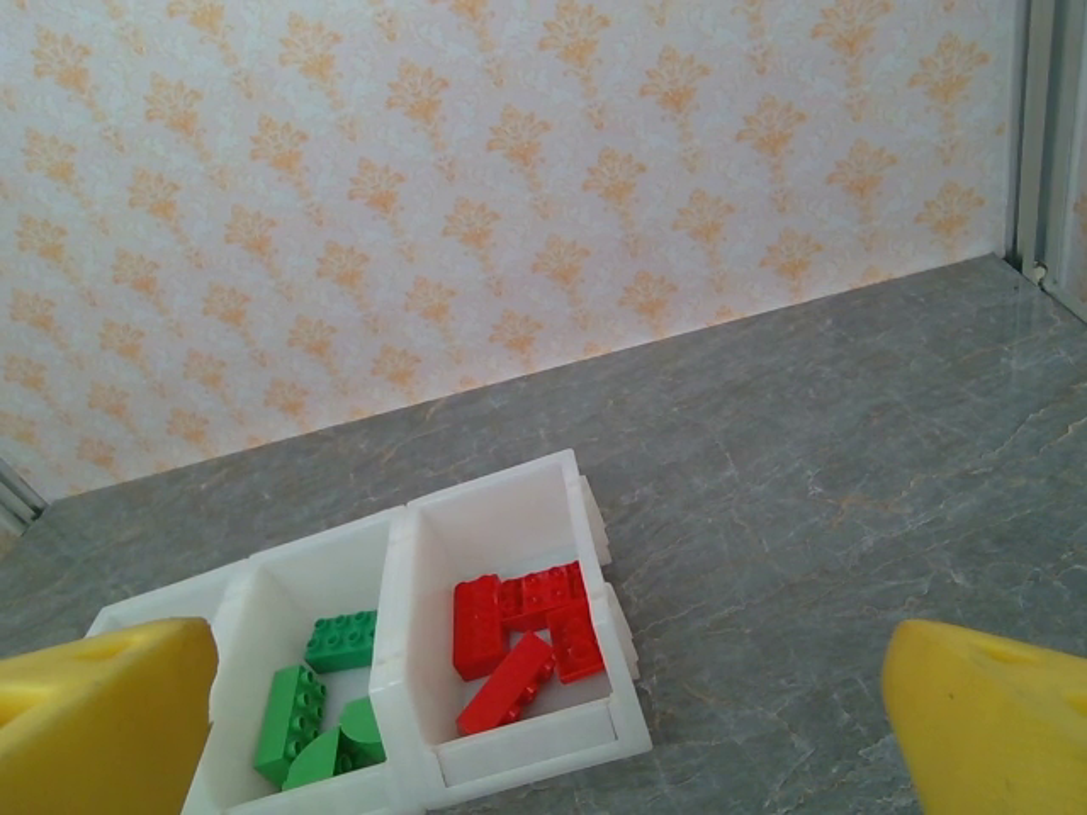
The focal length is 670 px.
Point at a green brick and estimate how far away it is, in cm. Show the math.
Location: (342, 644)
Opposite edges: (337, 616), (345, 668)
Apparent size = sqrt((345 - 337)^2 + (668 - 616)^2) = 53 px
True size ≈ 3.6 cm
Distance from the camera = focal length * true size / apparent size = 670 * 3.6 / 53 = 45.5 cm
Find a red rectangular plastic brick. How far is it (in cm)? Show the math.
Location: (515, 683)
Opposite edges: (476, 732), (546, 644)
Apparent size = sqrt((546 - 476)^2 + (732 - 644)^2) = 112 px
True size ≈ 5.9 cm
Distance from the camera = focal length * true size / apparent size = 670 * 5.9 / 112 = 35.3 cm
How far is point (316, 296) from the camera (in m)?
0.692
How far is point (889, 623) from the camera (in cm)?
35.8
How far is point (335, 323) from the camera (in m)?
0.709
